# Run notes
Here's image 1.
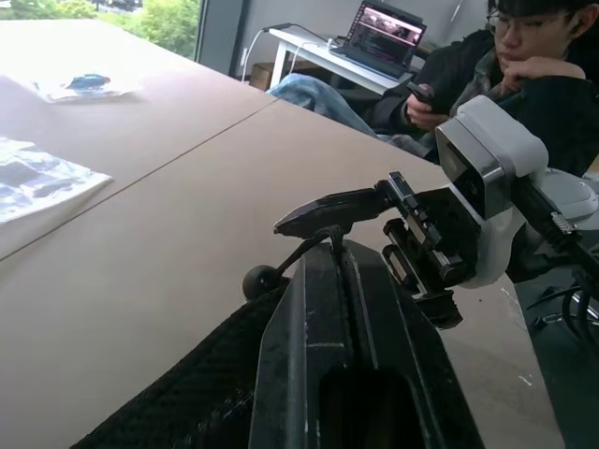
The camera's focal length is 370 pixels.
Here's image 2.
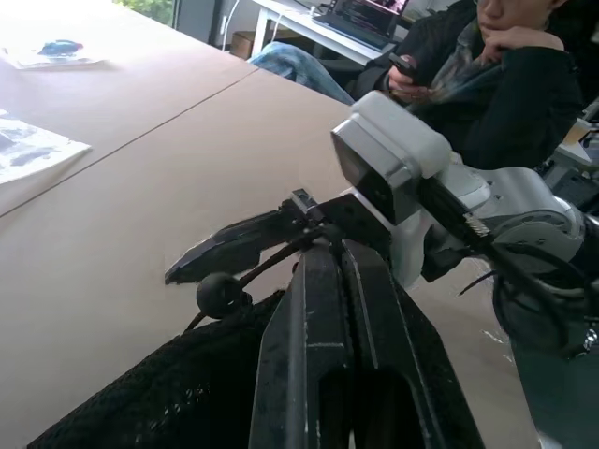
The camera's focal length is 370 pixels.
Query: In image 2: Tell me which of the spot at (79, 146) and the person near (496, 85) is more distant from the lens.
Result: The person near (496, 85).
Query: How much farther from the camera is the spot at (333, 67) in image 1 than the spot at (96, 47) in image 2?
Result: 865 millimeters.
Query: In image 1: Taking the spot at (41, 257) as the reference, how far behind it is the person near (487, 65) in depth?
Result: 673 millimeters.
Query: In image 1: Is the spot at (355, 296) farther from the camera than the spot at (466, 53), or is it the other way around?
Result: The spot at (466, 53).
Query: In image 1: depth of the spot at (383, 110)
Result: 1048 millimeters.
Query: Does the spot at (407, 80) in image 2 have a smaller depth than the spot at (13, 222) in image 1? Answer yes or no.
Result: No.
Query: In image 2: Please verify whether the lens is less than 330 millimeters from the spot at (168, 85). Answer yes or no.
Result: No.
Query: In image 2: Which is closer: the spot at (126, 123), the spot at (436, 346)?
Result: The spot at (436, 346).
